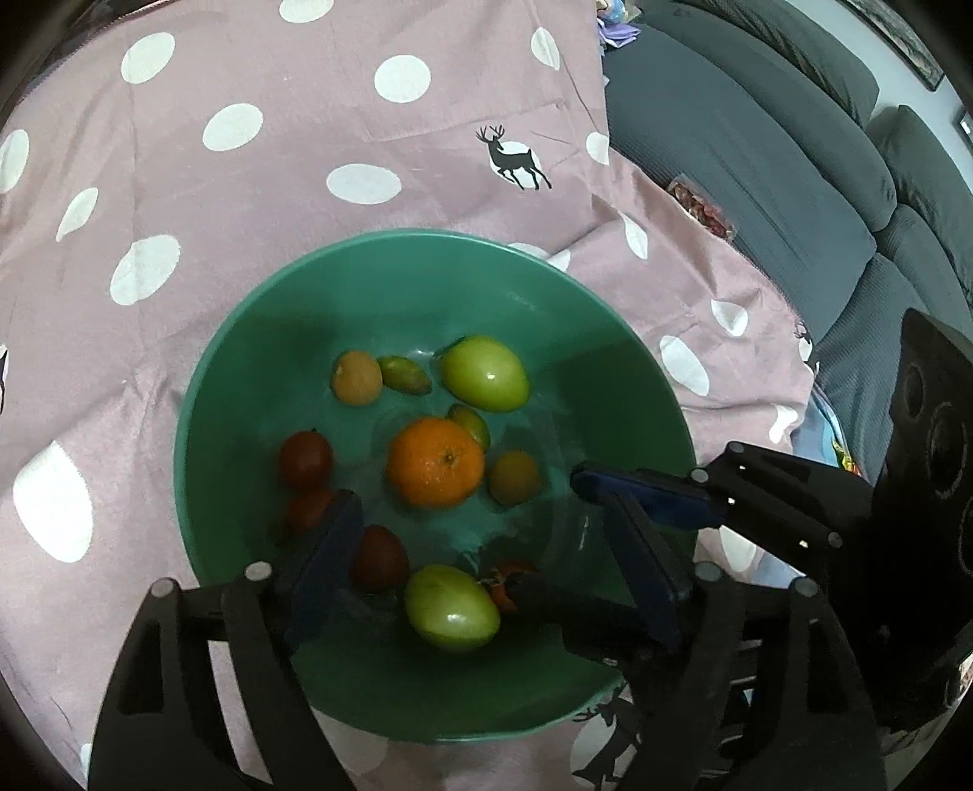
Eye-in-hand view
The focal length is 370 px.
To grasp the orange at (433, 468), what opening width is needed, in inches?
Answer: 1.6 in or so.
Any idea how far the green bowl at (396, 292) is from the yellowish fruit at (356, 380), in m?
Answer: They're about 0.049 m apart.
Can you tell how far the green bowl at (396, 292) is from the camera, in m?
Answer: The camera is 0.180 m from the green bowl at (396, 292).
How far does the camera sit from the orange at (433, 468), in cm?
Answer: I'd say 15.5 cm.
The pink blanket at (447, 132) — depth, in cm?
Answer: Maybe 35.4 cm.
